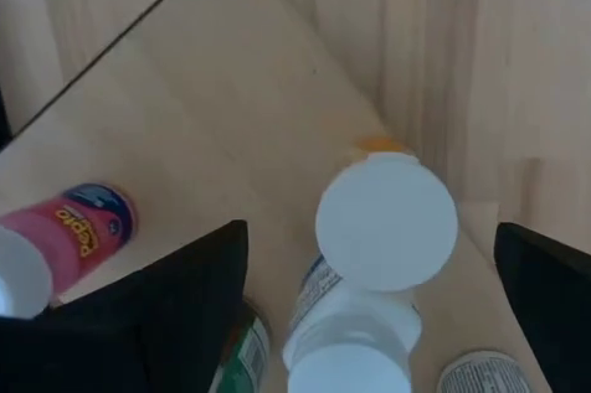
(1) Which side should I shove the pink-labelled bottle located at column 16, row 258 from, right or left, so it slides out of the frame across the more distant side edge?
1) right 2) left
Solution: 2
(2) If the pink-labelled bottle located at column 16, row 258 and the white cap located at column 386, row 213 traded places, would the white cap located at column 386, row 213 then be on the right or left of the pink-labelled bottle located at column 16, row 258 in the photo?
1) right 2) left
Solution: 2
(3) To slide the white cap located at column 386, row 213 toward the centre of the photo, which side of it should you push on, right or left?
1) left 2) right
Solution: 2
